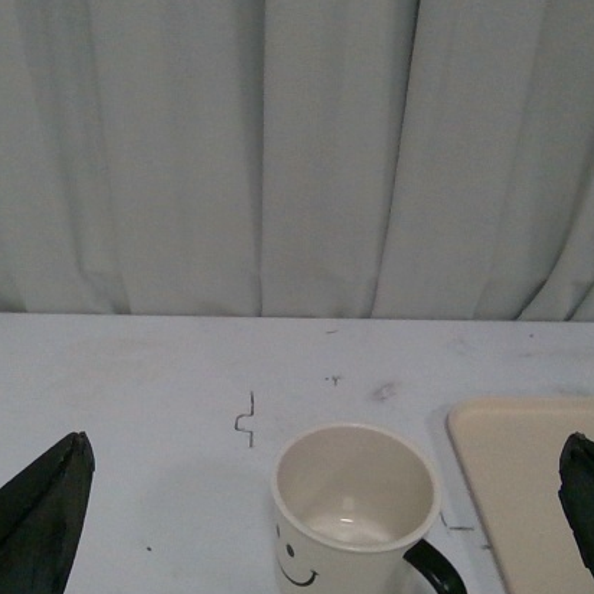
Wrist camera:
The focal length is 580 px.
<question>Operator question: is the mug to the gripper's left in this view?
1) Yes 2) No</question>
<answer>2) No</answer>
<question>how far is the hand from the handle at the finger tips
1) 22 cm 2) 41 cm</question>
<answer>1) 22 cm</answer>
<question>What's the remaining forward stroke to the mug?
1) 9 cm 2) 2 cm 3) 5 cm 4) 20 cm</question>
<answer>4) 20 cm</answer>
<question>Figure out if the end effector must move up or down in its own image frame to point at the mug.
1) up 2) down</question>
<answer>2) down</answer>
